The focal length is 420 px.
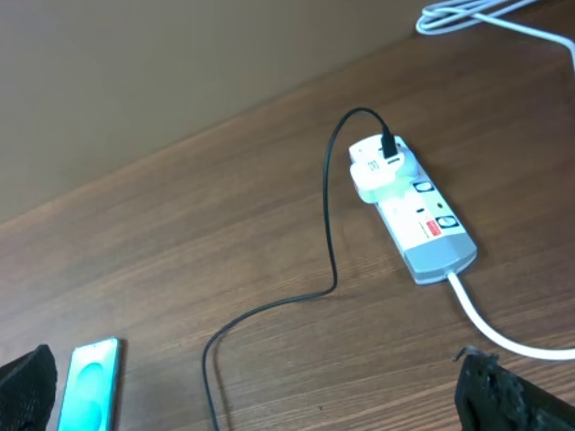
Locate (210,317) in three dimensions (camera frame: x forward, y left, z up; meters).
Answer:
(0.477, 0.090, -0.118)

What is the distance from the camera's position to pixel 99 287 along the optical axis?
558 millimetres

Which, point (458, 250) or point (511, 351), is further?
point (458, 250)

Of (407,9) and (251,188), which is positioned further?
(407,9)

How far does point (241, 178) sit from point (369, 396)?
1.149 ft

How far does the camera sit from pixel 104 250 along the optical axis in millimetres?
603

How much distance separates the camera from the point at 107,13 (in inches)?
21.81

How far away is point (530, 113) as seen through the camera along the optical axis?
1.724 ft

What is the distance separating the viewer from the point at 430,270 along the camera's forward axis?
412 mm

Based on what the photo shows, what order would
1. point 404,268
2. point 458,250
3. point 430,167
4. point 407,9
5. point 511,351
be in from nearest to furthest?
point 511,351
point 458,250
point 404,268
point 430,167
point 407,9

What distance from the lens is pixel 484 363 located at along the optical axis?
0.088m

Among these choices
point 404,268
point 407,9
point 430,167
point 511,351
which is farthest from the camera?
point 407,9

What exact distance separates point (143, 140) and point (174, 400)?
1.461 feet

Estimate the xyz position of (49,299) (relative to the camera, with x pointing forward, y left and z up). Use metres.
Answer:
(0.574, 0.343, -0.121)

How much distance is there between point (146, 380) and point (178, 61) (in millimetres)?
455

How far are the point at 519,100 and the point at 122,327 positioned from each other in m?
0.572

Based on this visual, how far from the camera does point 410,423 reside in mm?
353

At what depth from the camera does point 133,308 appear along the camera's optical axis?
1.705ft

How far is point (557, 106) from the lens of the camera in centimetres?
52.1

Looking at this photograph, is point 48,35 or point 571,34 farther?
point 571,34

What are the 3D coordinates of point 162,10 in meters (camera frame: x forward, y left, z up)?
(0.573, 0.175, 0.286)

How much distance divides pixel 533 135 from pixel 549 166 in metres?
0.051

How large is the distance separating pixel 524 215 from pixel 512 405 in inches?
16.46
